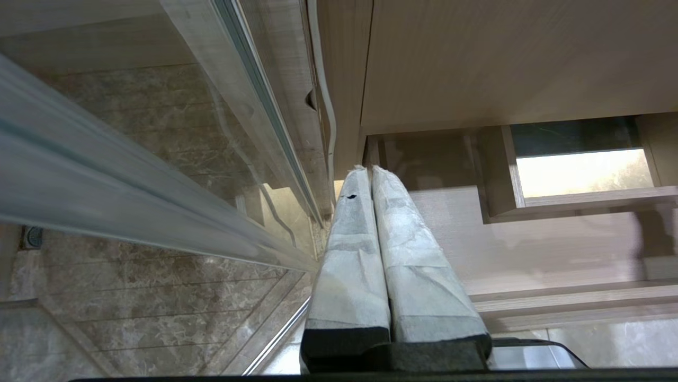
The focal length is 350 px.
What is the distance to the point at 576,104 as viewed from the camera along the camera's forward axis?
1.683 feet

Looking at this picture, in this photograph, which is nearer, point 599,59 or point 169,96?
point 599,59

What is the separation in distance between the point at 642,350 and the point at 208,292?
1168 mm

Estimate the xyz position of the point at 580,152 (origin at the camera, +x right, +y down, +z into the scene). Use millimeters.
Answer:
(558, -96, 784)

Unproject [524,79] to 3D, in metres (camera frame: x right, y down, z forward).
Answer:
(0.232, -0.143, 0.425)

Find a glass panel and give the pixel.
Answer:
(132, 186)

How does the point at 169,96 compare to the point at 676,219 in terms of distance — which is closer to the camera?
the point at 676,219

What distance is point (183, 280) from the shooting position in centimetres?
91.2

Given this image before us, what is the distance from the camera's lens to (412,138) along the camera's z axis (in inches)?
29.87

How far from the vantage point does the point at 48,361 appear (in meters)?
0.874

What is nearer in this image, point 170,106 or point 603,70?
point 603,70

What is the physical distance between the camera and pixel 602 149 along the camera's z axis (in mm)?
785

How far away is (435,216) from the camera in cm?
73.2

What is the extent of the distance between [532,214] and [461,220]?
0.480 feet

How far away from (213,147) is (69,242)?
46.1 cm

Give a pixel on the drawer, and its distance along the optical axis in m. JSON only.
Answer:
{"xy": [530, 239], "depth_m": 0.727}

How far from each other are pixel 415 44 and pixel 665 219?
0.782m

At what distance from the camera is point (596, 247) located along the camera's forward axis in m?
0.727

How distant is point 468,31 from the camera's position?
12.72 inches
